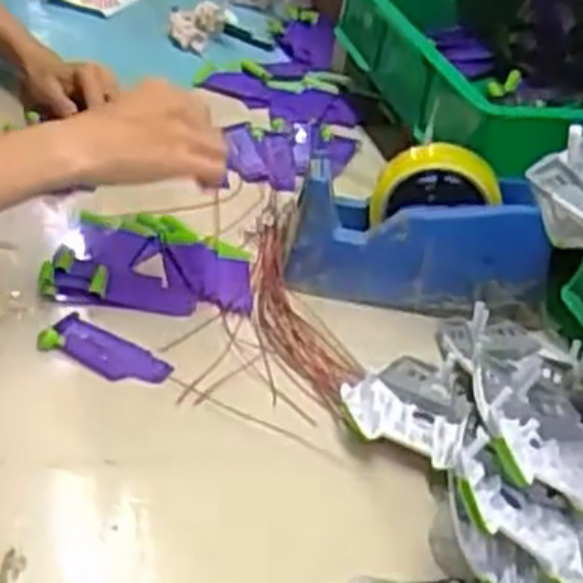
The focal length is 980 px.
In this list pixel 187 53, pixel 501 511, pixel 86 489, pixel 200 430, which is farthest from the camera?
pixel 187 53

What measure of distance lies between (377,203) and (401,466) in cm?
22.4

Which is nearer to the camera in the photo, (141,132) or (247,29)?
(141,132)

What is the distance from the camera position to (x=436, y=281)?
78.0 cm

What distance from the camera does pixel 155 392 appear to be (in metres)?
0.653

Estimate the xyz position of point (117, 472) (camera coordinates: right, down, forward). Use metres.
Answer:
(-0.106, 0.111, 0.591)

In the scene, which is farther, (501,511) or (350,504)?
(350,504)

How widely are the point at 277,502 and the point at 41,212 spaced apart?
362mm

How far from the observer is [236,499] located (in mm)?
588

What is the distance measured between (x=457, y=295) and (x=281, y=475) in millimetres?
241

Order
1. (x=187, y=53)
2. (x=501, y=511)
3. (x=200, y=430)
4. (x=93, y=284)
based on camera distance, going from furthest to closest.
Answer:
1. (x=187, y=53)
2. (x=93, y=284)
3. (x=200, y=430)
4. (x=501, y=511)

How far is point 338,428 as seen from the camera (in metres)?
0.661

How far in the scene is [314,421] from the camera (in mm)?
663

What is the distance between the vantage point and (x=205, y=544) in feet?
1.827

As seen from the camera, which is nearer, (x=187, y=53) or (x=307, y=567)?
(x=307, y=567)

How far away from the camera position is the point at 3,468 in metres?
0.574

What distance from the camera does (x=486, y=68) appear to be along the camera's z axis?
1.057 meters

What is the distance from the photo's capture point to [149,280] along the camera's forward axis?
0.766 metres

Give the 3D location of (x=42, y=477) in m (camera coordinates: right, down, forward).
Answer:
(-0.149, 0.112, 0.577)

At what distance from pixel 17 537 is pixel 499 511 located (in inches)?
10.33

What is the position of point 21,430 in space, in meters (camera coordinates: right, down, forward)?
(-0.169, 0.087, 0.603)

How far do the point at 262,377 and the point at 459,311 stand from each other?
0.176m

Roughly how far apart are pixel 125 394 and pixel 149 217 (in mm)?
210
